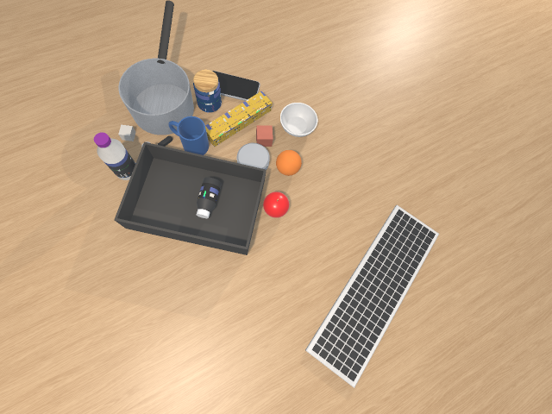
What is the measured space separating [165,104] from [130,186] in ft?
0.918

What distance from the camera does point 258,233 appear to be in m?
0.810

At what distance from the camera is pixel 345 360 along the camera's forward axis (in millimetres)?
721

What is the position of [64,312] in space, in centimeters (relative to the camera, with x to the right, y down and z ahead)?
(-46.6, 23.2, 71.3)

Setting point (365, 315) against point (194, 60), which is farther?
point (194, 60)

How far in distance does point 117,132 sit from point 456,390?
1.042 metres

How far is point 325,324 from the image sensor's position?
0.743 m

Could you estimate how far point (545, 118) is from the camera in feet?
3.315

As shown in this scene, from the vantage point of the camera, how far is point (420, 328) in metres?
0.775

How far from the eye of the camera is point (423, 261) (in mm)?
815

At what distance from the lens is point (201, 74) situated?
0.820 metres

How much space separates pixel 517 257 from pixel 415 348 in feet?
1.256

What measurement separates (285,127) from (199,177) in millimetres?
272

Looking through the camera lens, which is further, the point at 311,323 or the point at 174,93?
the point at 174,93

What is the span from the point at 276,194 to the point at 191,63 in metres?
0.490

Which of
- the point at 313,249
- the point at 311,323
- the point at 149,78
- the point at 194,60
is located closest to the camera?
the point at 311,323

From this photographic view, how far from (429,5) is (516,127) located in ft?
1.678

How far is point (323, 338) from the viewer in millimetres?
731

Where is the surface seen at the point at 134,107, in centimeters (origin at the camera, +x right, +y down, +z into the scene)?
(-38.6, -27.1, 88.2)

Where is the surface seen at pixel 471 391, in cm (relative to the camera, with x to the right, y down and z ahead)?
(44.7, 42.1, 74.1)

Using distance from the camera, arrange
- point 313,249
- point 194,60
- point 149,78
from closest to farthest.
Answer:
point 313,249, point 149,78, point 194,60

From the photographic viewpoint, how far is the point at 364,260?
2.623 feet
